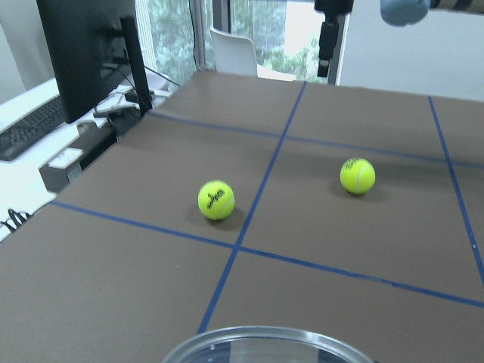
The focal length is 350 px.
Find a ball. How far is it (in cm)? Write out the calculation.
Pixel: (215, 194)
Edge pixels: (216, 180), (216, 219)
Apparent size = 219 - 180 = 39 px
Physical size ≈ 7.2 cm
Depth = focal length × physical size / apparent size = 350 × 7.2 / 39 = 64.6 cm
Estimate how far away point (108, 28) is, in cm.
100.6
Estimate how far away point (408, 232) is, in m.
0.64
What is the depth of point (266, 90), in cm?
116.3
